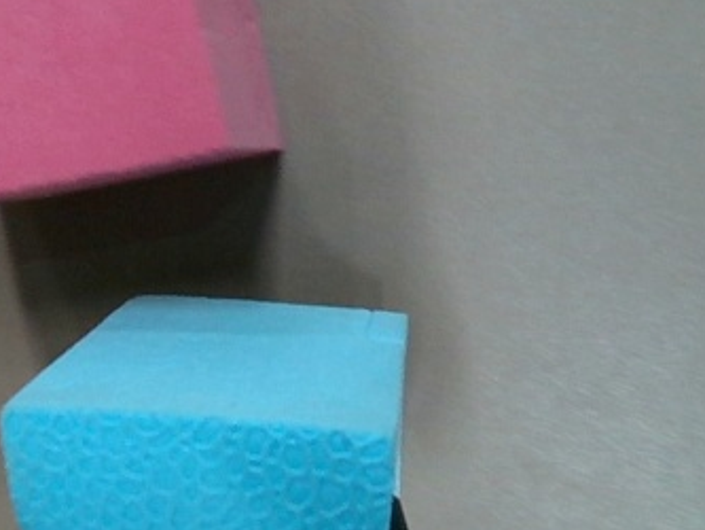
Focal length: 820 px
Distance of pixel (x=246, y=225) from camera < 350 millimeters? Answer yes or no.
yes

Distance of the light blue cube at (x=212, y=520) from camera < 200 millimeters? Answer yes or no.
yes

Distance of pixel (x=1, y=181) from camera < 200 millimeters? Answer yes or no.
yes

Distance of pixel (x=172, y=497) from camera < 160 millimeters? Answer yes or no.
yes

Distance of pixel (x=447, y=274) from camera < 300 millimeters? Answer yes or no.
yes

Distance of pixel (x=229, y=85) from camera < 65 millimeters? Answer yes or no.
no

